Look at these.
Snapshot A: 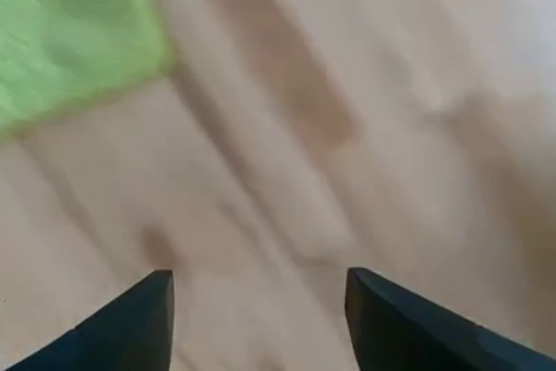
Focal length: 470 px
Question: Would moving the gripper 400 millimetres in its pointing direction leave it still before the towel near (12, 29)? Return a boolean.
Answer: False

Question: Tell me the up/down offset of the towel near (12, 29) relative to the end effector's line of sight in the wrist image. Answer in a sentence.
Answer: Viewed through the wrist-mounted camera, the towel near (12, 29) is displaced vertically from the gripper's boresight by 59 millimetres up.

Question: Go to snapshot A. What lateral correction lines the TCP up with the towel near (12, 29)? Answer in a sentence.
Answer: Laterally, the towel near (12, 29) lies away from the gripper tips by 138 millimetres to the left.

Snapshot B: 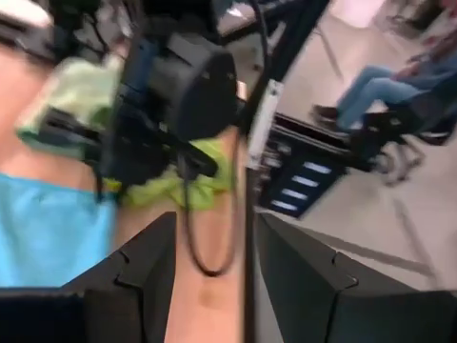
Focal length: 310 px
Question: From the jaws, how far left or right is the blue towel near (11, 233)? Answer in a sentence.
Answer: Seen from the wrist camera, the blue towel near (11, 233) is offset from the fingertips by 205 millimetres to the left.

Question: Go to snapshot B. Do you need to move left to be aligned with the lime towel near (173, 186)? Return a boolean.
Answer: True

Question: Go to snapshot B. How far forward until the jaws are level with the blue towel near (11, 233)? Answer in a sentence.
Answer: The fingertips would draw level with the blue towel near (11, 233) after a forward move of 189 millimetres.

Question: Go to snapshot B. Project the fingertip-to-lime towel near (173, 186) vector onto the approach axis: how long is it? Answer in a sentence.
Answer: Along where the gripper points, the separation between its tips and the lime towel near (173, 186) is 304 millimetres.

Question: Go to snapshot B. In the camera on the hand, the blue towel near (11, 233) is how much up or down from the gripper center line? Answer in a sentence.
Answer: In the tool frame, the up-or-down offset from the tool line to the blue towel near (11, 233) is 116 millimetres down.

